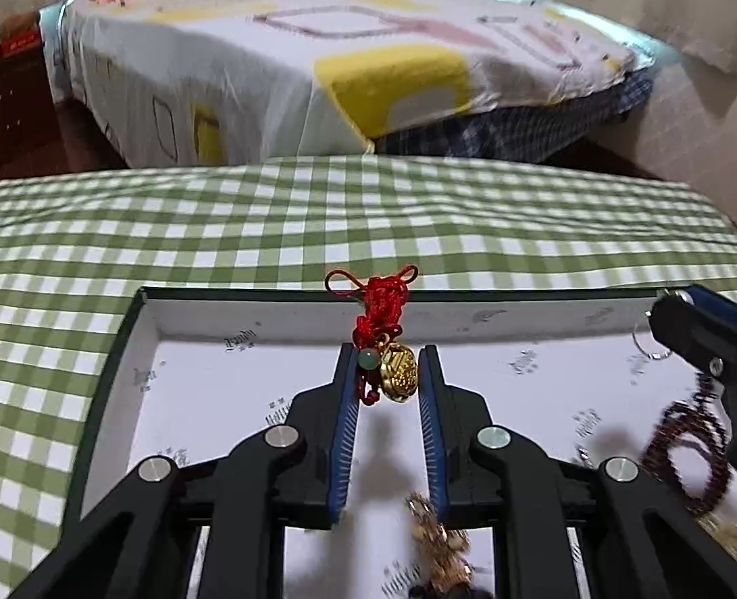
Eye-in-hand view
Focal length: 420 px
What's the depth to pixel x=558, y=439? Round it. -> about 0.18m
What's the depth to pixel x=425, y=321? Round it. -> about 0.21m
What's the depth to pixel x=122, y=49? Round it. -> about 0.66m
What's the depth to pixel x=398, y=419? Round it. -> about 0.19m
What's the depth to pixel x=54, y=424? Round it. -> about 0.16m
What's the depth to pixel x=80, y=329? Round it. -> about 0.21m
